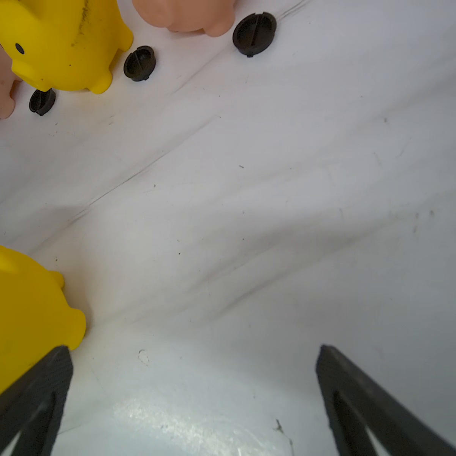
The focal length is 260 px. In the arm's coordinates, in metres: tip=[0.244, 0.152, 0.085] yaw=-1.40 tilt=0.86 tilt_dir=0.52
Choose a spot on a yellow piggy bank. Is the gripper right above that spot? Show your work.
Yellow piggy bank: pixel (62, 38)
Going straight down, the gripper lands at: (237, 342)
Error right in the image ≈ -0.116 m
Error up in the image ≈ 0.212 m
Image right, in the arm's axes = (cos(yaw), sin(yaw)) = (cos(-1.40), sin(-1.40)) = (0.170, -0.985)
Image up, in the arm's axes = (-sin(yaw), cos(yaw)) = (0.985, 0.170)
Move = error right × image right + error up × image up = -0.116 × (0.170, -0.985) + 0.212 × (0.985, 0.170) = (0.189, 0.150) m
Target = tip + move = (0.244, 0.152) + (0.189, 0.150) = (0.433, 0.302) m
Distance to move = √(0.189² + 0.150²) = 0.241 m
Lined up (within 0.02 m)? 0.241 ≥ 0.02, so no
